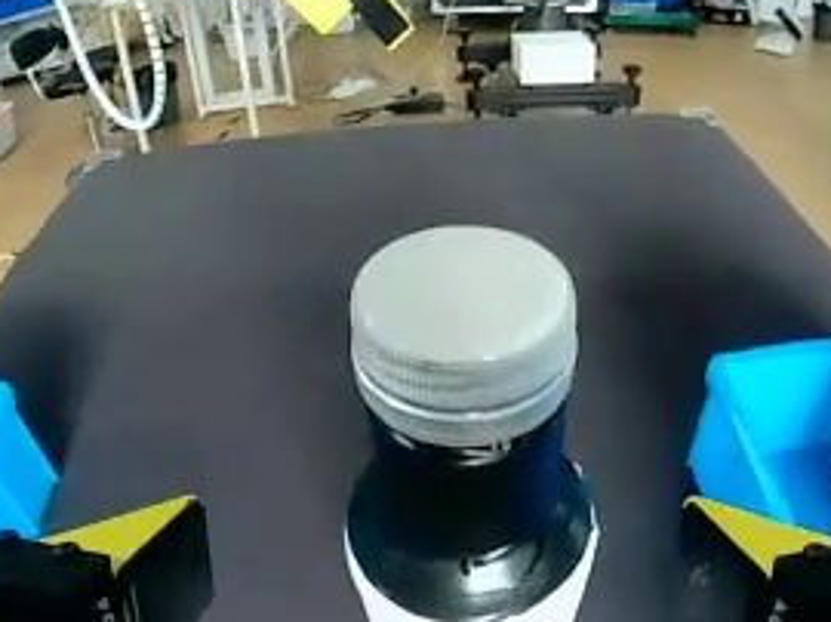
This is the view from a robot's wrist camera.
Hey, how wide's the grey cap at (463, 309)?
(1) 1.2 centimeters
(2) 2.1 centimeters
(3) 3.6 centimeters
(3) 3.6 centimeters
